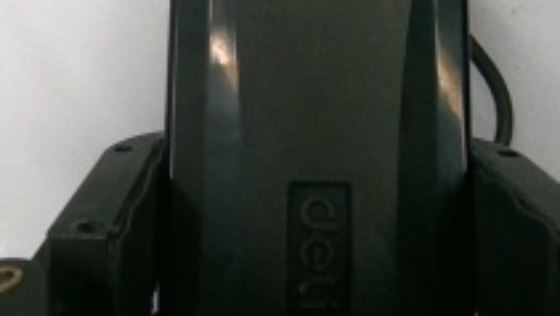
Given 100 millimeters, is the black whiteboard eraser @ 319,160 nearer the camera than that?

yes

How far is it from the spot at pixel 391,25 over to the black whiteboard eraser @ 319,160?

22 millimeters

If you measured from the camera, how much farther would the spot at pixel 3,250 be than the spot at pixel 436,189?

38 millimeters

